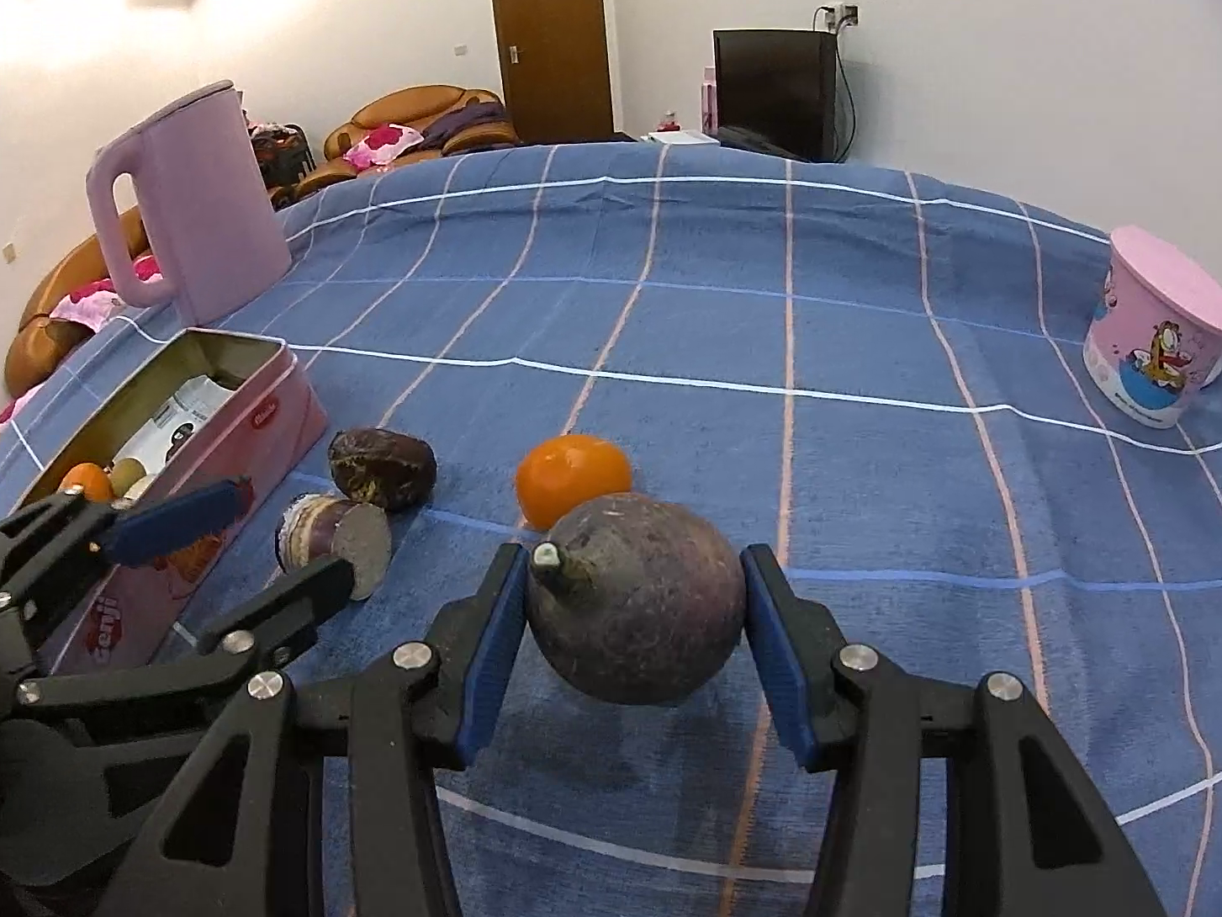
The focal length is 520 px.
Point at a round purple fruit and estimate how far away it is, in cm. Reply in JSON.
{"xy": [636, 601], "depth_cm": 9.1}
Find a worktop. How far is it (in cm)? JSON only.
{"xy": [878, 432], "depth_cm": 19.5}
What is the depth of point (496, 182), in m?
0.36
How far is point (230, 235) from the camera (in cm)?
34.2
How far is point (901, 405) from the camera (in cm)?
20.6
